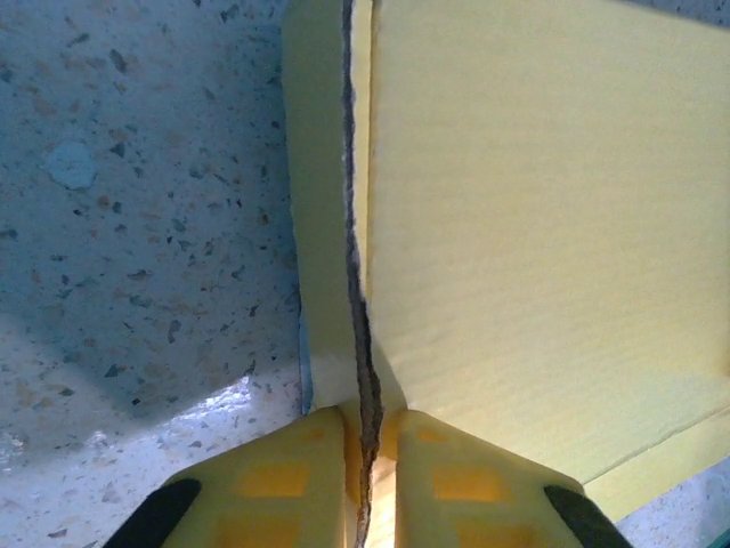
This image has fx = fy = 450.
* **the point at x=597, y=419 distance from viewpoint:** 0.153 metres
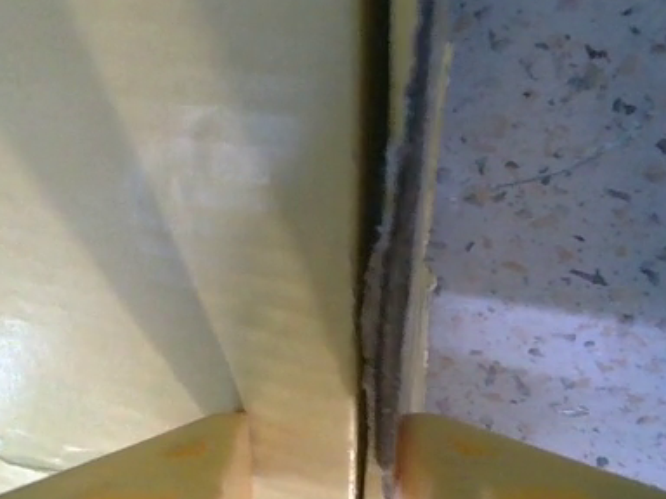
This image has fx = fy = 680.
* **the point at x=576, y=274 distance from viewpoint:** 0.103 metres
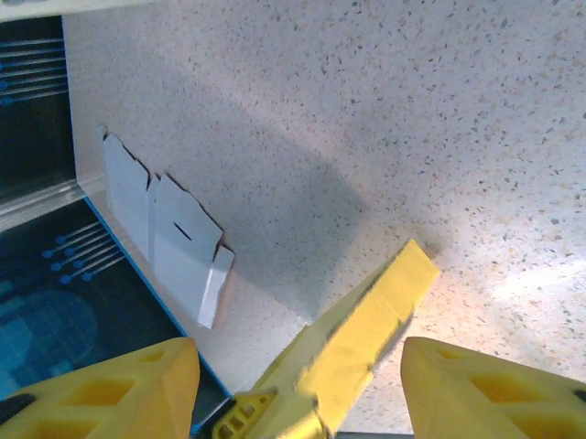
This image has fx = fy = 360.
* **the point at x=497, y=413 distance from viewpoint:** 0.057 metres
